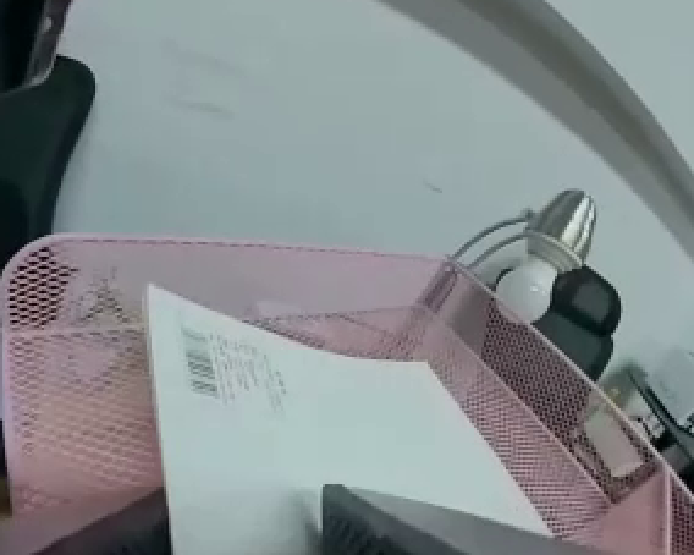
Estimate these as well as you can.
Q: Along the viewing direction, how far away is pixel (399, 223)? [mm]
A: 1090 millimetres
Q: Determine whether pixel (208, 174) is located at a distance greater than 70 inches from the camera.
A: no
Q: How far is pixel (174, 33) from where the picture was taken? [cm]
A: 67.4 centimetres
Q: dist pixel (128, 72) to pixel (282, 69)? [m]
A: 0.351 metres
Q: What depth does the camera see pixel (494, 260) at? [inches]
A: 48.9 inches
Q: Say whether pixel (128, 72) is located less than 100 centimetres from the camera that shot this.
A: yes
